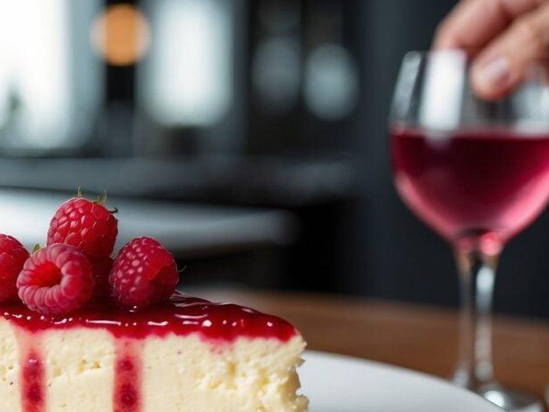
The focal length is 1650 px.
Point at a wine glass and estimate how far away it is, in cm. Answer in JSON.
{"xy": [474, 184], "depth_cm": 81.1}
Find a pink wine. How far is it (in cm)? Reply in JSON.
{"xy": [476, 179], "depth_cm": 80.9}
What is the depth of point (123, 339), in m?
0.744
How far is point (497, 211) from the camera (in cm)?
82.0
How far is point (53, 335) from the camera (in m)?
0.745
